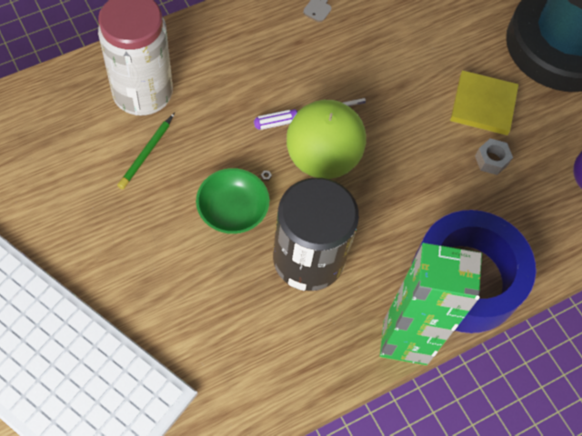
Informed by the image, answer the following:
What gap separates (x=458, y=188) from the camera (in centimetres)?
89.8

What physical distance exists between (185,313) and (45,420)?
0.543ft

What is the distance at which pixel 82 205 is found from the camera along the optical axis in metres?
0.860

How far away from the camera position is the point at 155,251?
843 mm

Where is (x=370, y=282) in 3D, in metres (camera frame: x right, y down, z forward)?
(0.080, 0.066, 0.843)

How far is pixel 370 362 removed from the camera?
31.77 inches

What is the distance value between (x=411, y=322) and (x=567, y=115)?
376 millimetres

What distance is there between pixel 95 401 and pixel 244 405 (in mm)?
138

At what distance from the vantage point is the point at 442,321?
2.284ft

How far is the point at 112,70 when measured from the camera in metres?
0.845

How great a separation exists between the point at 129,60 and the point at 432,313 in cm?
38.6

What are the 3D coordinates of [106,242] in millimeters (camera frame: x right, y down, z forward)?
(-189, 26, 844)

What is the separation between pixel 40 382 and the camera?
762mm

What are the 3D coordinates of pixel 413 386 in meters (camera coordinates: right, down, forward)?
(0.212, 0.293, 1.449)

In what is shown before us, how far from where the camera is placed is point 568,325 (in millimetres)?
1518

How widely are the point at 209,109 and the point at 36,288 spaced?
0.276 metres

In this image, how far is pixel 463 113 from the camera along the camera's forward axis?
0.930 meters
